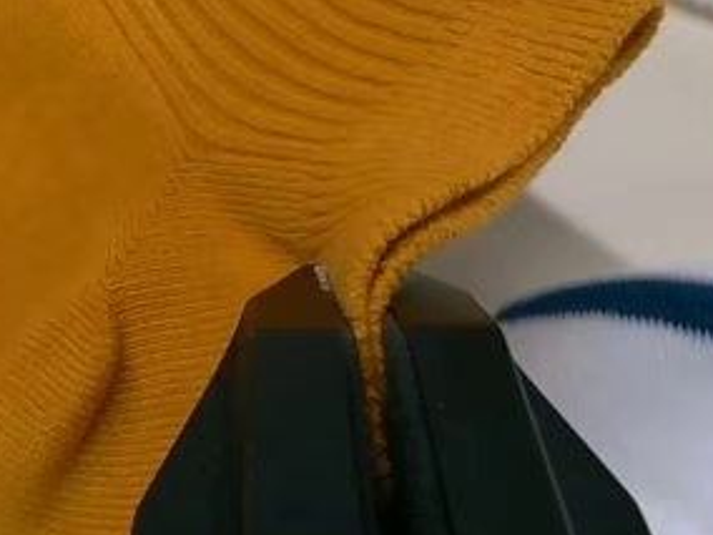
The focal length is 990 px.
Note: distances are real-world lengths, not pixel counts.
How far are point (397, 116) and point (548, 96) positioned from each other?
18 millimetres

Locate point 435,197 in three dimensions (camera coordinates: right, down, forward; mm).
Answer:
(7, -7, 90)

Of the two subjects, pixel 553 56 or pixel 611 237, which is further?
pixel 611 237

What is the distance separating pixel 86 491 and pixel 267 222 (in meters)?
0.037

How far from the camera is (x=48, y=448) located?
111 millimetres

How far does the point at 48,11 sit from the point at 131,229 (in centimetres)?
4.0

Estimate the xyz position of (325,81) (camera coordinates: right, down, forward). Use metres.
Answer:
(-0.004, -0.023, 0.119)

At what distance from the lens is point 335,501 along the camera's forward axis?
64mm

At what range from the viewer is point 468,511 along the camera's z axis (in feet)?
0.212

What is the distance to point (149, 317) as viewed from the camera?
0.371 ft

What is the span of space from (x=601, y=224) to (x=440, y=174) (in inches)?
2.66

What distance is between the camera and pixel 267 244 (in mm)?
112

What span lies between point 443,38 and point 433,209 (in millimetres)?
31

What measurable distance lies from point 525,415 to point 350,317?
0.053ft

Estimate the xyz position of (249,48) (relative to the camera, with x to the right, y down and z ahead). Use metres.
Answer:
(-0.014, -0.028, 0.125)

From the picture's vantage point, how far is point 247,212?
0.114 metres

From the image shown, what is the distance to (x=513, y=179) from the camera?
0.094 m

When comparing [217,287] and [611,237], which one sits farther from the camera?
[611,237]

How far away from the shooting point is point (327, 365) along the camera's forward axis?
0.073 meters

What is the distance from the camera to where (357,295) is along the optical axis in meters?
0.081
